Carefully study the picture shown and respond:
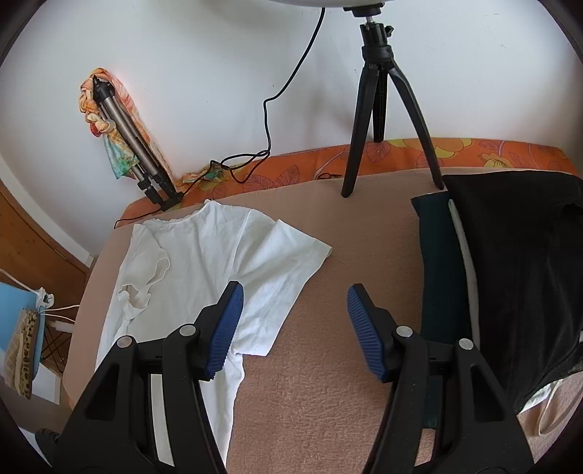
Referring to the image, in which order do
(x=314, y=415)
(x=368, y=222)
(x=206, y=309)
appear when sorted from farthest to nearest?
1. (x=368, y=222)
2. (x=314, y=415)
3. (x=206, y=309)

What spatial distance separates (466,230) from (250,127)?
0.36 meters

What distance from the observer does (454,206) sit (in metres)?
0.17

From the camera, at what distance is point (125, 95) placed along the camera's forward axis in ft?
0.91

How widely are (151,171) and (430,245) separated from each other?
0.48 m

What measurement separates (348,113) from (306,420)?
405 millimetres

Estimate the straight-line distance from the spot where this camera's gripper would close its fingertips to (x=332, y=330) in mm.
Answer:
96

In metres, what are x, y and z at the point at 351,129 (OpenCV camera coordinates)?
(0.098, -0.171, 0.344)

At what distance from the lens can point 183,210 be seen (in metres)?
0.40

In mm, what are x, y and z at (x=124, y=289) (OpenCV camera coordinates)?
(-293, 100, 302)

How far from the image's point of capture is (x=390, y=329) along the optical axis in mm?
77

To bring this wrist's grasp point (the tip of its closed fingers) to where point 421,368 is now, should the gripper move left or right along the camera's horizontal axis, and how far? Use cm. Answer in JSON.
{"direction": "right", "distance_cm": 4.0}

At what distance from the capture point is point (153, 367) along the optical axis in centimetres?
6.1

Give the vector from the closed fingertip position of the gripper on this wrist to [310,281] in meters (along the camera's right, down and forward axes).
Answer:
(0.017, 0.016, 0.105)

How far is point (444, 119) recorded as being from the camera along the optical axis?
28.2cm

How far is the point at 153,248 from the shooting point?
0.35 m

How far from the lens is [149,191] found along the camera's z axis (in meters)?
0.42

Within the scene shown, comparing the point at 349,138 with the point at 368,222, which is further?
the point at 349,138

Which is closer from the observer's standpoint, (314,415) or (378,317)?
(378,317)

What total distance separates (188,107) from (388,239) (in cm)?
38.1

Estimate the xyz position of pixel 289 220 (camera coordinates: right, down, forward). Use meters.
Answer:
(-0.004, -0.014, 0.294)

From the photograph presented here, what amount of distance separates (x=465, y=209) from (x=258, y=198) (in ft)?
0.91

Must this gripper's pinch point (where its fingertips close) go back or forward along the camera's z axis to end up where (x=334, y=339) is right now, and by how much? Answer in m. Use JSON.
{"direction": "forward", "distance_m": 0.062}

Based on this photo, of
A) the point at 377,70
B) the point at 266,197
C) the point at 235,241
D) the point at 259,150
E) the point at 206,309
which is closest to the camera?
the point at 206,309

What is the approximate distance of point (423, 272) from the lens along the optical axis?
0.648 feet

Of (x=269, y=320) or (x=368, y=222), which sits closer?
(x=269, y=320)

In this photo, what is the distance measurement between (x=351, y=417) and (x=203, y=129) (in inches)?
18.52
